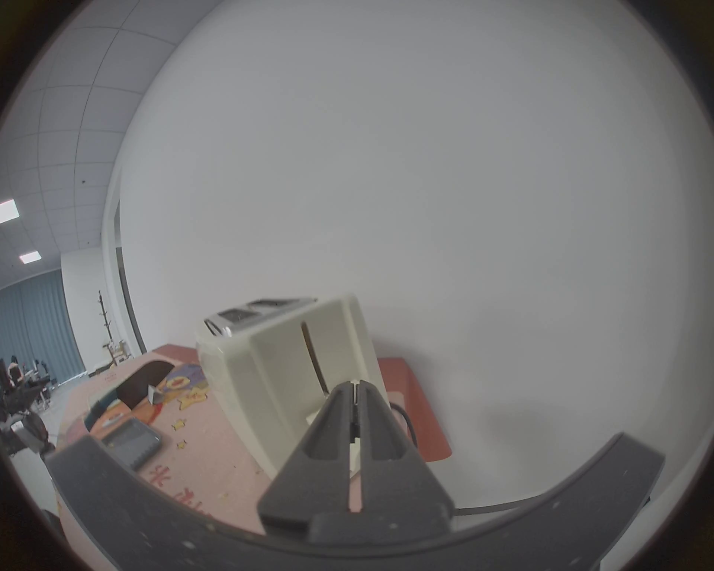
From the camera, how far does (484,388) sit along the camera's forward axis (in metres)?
0.292

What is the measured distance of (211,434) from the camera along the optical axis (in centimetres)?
19.6

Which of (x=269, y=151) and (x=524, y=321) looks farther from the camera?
(x=269, y=151)

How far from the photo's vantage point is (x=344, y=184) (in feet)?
0.986

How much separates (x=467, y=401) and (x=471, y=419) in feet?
0.180

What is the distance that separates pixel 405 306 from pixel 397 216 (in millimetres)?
147

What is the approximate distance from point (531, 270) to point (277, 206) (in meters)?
0.459

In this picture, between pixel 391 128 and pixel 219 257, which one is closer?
pixel 391 128

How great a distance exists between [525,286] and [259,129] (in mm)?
596

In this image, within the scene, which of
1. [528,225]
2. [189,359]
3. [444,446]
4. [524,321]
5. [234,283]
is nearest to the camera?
[528,225]

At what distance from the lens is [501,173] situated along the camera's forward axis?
0.216 meters

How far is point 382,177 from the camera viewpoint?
10.91 inches

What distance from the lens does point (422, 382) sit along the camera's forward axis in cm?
33.0

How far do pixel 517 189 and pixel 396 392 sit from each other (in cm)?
34.3

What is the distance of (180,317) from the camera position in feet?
2.056

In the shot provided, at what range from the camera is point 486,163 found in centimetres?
22.0

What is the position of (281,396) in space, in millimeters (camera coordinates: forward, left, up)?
(106, 47, -70)

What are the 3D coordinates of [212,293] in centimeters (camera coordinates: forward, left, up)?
(48.9, 42.2, -2.5)

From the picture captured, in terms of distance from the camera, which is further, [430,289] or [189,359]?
[189,359]

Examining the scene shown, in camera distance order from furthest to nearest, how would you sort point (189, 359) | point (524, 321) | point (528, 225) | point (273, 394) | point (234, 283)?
point (189, 359), point (234, 283), point (524, 321), point (528, 225), point (273, 394)

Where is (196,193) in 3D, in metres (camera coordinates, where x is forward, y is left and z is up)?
(0.443, 0.482, 0.277)

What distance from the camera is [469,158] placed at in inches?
8.95

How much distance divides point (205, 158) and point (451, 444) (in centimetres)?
97.7
